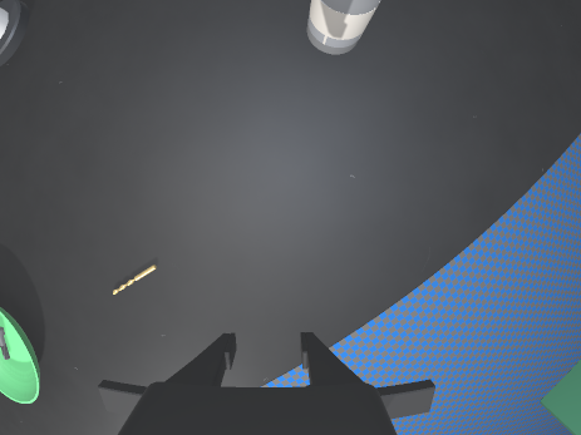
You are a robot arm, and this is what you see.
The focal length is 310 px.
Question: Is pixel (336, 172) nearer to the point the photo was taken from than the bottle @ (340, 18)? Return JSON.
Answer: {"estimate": false}

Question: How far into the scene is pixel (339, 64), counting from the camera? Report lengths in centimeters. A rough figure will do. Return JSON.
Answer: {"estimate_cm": 24}

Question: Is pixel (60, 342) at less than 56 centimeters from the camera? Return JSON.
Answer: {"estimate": true}

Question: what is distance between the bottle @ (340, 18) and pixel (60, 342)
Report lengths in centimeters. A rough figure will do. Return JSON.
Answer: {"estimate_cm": 41}

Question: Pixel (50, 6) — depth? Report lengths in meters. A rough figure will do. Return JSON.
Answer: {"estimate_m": 0.22}

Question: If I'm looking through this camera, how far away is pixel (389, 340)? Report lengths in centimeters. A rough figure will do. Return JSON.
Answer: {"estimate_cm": 128}

